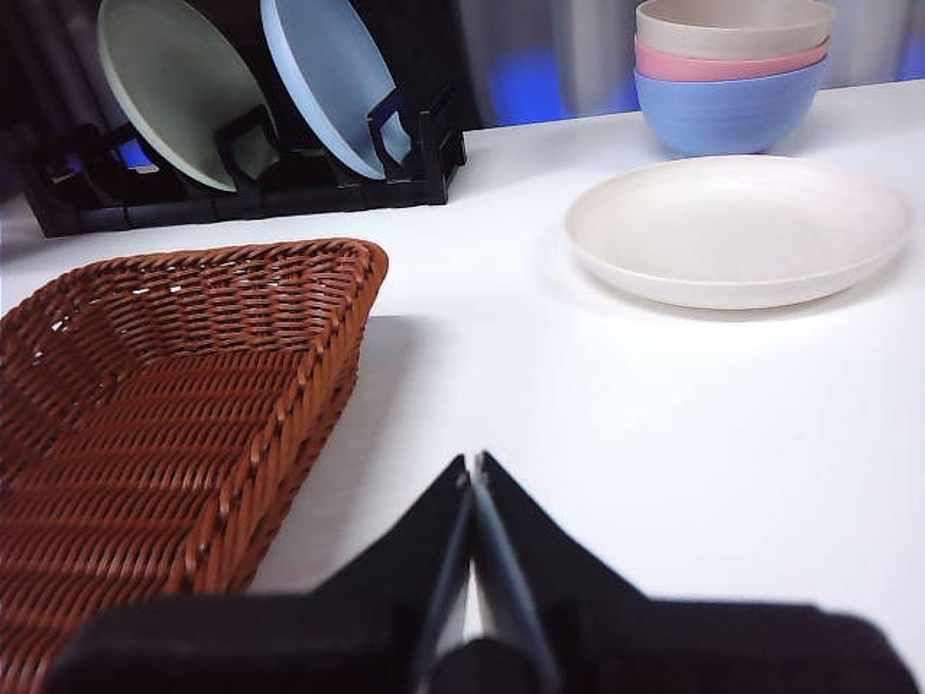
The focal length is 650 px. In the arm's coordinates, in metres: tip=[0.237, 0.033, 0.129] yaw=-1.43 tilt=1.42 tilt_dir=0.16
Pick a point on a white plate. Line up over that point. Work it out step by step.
White plate: pixel (737, 229)
Where the gripper would land: below the picture
Gap right in the picture ≈ 0.165 m
Gap up in the picture ≈ 0.320 m
Picture right, in the arm's axes = (cos(yaw), sin(yaw)) = (cos(-1.43), sin(-1.43)) = (0.140, -0.990)
Picture up, in the arm's axes = (-sin(yaw), cos(yaw)) = (0.990, 0.140)
Move = gap right × picture right + gap up × picture up = 0.165 × (0.140, -0.990) + 0.320 × (0.990, 0.140) = (0.340, -0.119) m
New position = tip + move = (0.237, 0.033) + (0.340, -0.119) = (0.577, -0.086) m
Length of the move = √(0.340² + (-0.119)²) = 0.360 m
Lined up already (within 0.02 m)? 0.360 ≥ 0.02, so no
